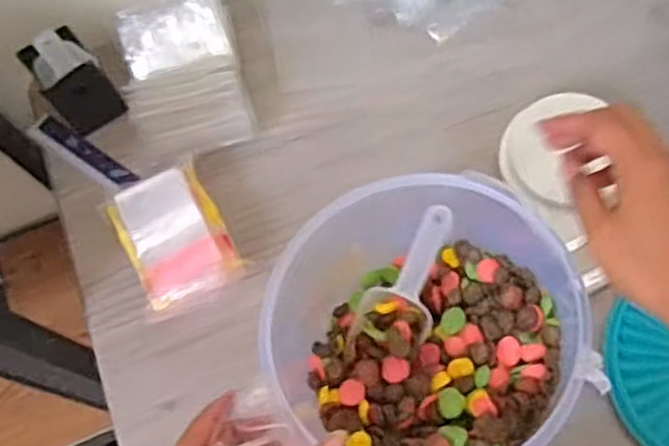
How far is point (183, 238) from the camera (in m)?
0.661
